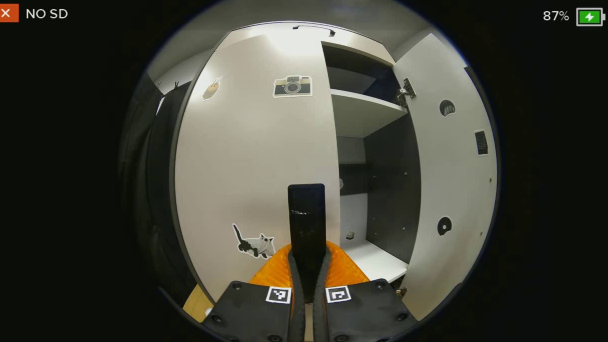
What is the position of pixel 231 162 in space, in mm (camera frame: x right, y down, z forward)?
(-80, -11, 162)

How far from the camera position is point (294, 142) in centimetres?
17.9

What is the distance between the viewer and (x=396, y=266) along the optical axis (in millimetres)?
310

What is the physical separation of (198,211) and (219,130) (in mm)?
110

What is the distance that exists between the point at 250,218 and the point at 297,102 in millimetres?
168

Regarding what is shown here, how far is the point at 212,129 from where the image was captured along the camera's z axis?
0.16 meters

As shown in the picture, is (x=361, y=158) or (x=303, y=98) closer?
(x=303, y=98)

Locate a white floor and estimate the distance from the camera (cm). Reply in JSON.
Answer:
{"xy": [374, 260], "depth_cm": 37.2}

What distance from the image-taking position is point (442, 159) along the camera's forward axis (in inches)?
8.86

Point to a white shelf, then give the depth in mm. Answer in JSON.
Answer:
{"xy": [364, 115], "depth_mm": 351}

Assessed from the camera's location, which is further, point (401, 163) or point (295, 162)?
point (401, 163)

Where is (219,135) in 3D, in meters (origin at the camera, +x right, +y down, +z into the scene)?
(-0.099, -0.047, 0.162)

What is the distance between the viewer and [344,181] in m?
0.54

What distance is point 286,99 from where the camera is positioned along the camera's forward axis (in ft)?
0.61

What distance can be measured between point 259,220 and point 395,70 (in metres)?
0.51

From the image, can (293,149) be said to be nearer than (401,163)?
Yes

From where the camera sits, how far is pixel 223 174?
0.519 feet

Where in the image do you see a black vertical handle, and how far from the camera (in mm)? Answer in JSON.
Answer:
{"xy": [306, 210], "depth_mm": 120}

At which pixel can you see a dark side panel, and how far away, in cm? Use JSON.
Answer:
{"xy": [392, 190], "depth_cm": 41.8}

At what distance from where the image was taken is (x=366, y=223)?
0.55m

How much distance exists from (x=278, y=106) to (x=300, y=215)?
0.15m
